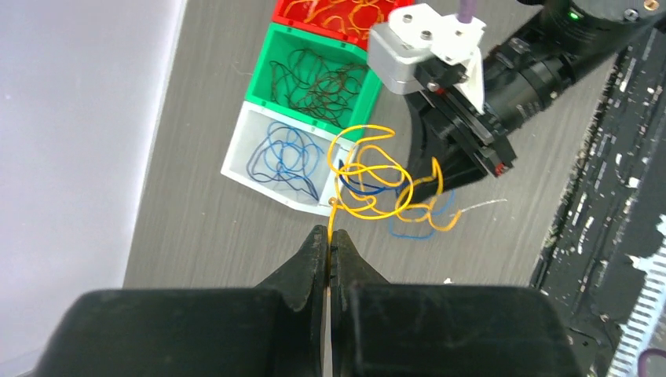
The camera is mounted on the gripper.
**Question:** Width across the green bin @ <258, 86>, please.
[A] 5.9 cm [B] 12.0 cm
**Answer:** [B] 12.0 cm

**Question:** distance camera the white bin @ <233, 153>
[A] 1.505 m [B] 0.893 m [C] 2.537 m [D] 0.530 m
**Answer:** [D] 0.530 m

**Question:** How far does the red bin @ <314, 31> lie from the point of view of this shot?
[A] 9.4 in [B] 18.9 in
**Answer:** [B] 18.9 in

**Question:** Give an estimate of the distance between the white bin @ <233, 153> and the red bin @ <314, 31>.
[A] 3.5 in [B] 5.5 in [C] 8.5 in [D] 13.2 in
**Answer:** [C] 8.5 in

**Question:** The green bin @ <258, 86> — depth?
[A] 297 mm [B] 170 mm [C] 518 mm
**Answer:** [C] 518 mm

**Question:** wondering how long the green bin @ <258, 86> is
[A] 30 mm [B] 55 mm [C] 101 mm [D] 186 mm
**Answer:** [D] 186 mm

